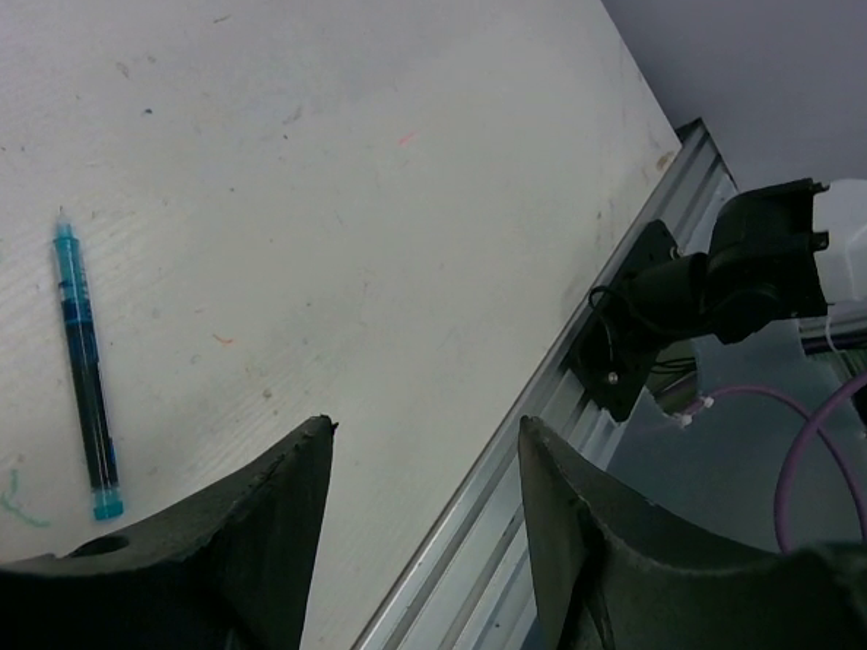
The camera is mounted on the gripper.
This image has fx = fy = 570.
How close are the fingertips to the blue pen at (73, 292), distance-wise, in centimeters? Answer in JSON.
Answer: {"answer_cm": 16.5}
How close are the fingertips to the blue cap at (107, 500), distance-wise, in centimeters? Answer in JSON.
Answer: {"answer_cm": 15.0}
